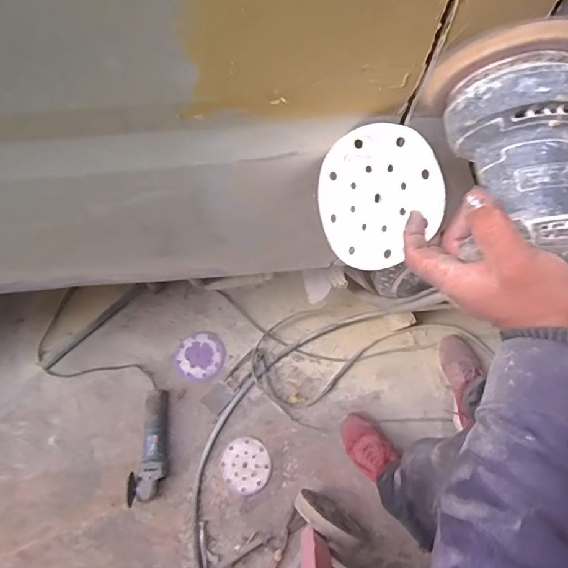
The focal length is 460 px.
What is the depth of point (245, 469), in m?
1.265
